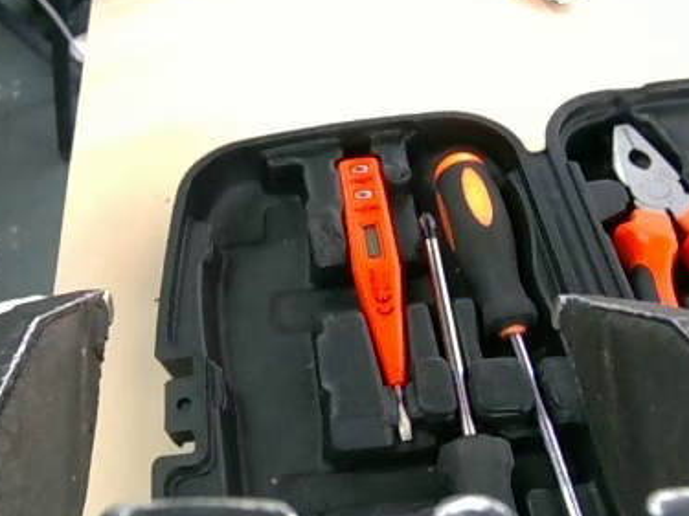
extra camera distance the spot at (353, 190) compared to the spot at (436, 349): 4.3 cm
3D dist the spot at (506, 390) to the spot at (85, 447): 16.8 cm
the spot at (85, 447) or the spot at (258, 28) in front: The spot at (85, 447)
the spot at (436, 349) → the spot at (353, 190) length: 7.6 cm
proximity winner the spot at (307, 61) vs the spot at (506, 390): The spot at (506, 390)
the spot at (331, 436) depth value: 23.0 cm
